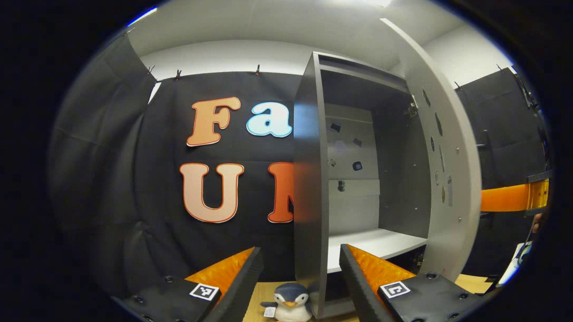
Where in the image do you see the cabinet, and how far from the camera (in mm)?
x=309, y=191, 398 mm
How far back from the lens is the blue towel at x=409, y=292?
no blue towel in this image
